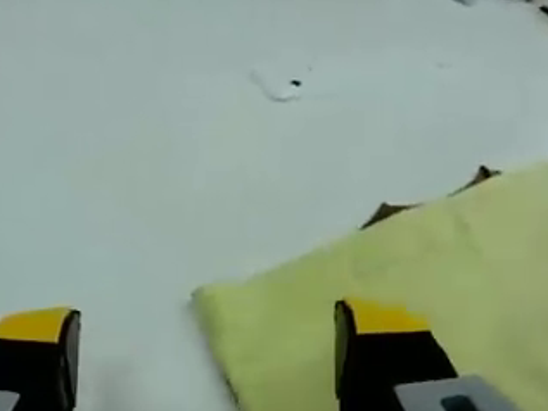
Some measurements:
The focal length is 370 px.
From the lens, the spot at pixel (327, 246) is about 0.202 m away.
Depth-wise, the yellow garment @ (445, 292) exceeds the spot at pixel (142, 334) by 0.036 m.
From the camera's viewpoint, the closer of the spot at pixel (465, 144) and the spot at pixel (415, 78) is the spot at pixel (465, 144).
Between the spot at pixel (215, 223) and the spot at pixel (192, 66), the one more in the foreground is the spot at pixel (215, 223).
The real-world distance between the spot at pixel (192, 66) and the yellow garment @ (445, 292) is approximately 0.277 m.
The picture puts the spot at pixel (38, 128) at a depth of 0.225 m.
